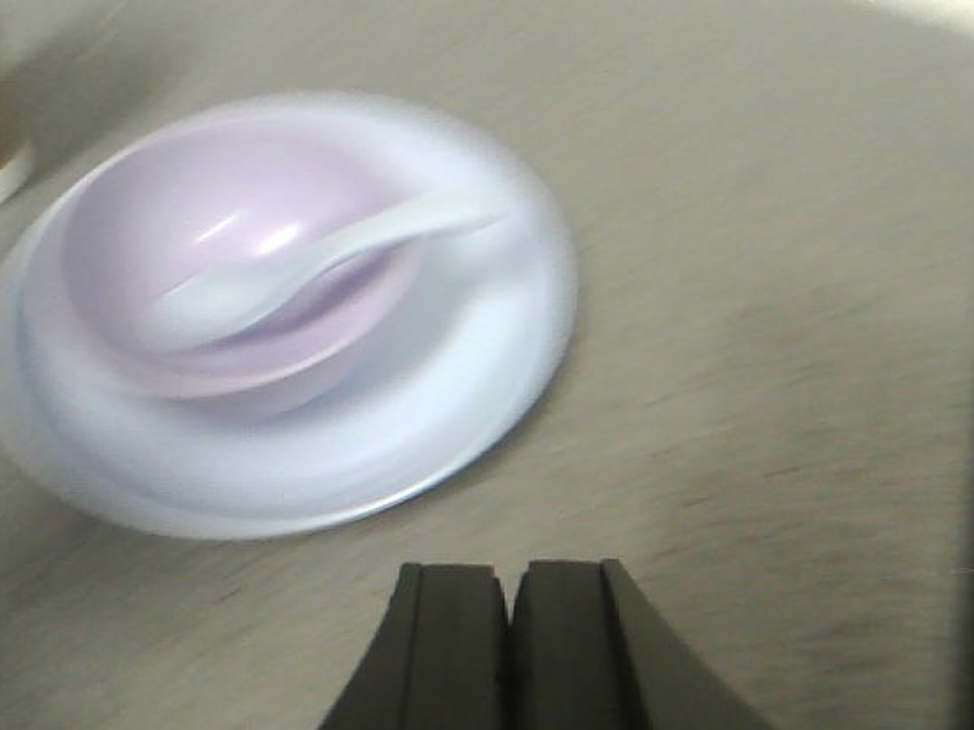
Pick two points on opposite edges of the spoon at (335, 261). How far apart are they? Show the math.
Physical span ≈ 15.6 cm
Edge pixels: (142, 329), (497, 205)
Span in pixels = √((497 - 142)² + (329 - 205)²) = 376 px
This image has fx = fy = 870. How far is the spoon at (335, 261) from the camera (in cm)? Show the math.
Distance = focal length · physical span / span in pixels = 870 · 15.6 / 376 = 36.1 cm
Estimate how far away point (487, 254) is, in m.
0.403
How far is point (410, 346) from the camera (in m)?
0.374
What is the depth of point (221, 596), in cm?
31.4
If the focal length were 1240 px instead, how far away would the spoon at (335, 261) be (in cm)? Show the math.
Distance = focal length · physical span / span in pixels = 1240 · 15.6 / 376 = 51.4 cm
